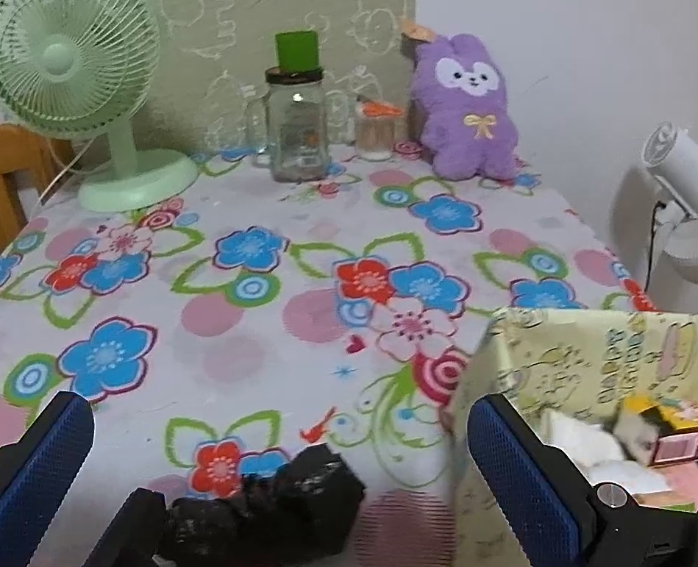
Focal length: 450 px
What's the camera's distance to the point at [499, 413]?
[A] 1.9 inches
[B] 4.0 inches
B
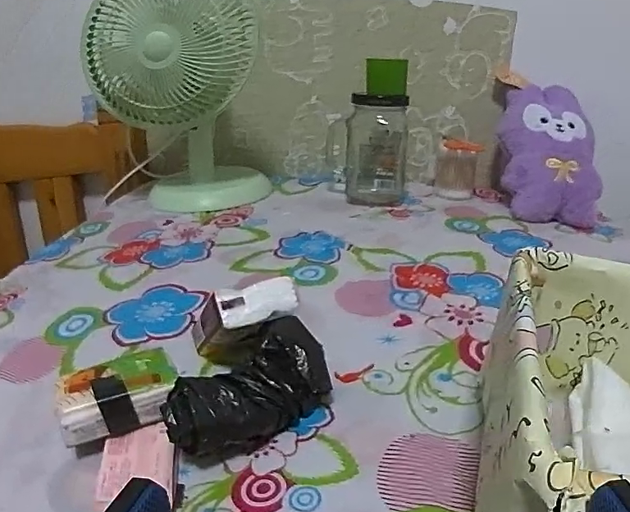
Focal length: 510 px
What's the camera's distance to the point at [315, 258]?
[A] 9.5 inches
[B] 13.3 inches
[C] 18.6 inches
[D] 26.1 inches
C
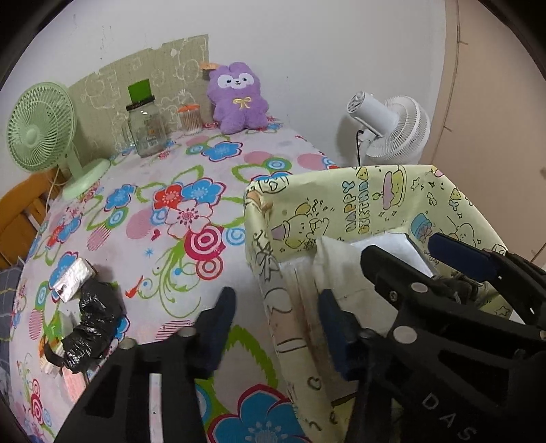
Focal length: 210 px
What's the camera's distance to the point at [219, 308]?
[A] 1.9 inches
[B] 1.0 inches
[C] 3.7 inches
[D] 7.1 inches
C
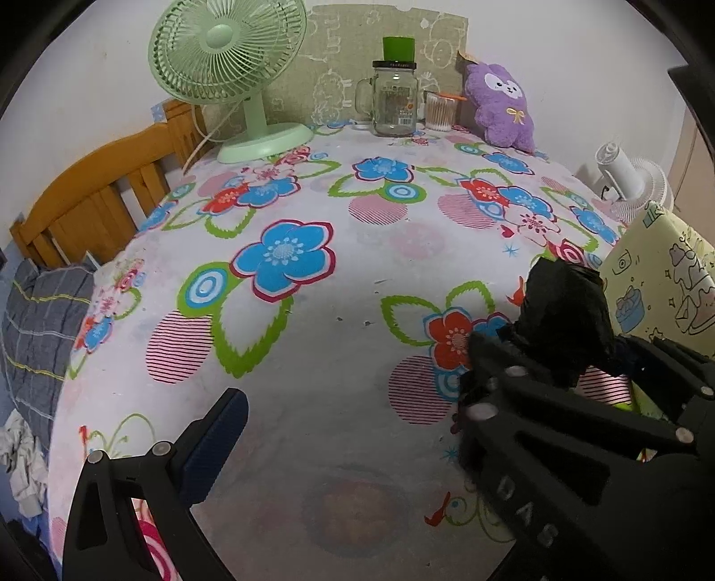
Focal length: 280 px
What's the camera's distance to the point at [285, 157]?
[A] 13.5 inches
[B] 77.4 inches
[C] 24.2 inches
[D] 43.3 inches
A
